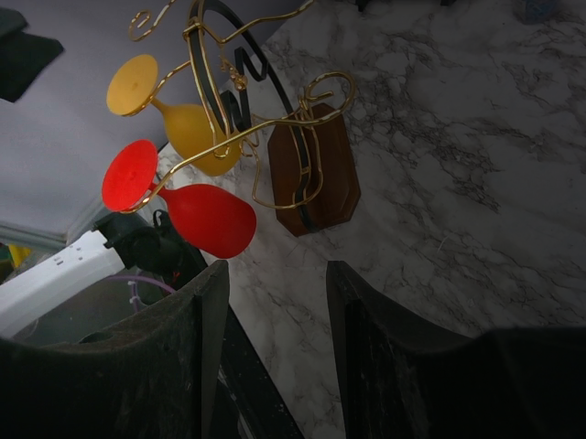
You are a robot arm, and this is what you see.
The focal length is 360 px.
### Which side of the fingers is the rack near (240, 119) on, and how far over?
4.6 centimeters to the left

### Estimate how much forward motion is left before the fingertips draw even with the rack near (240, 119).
roughly 24.1 centimeters

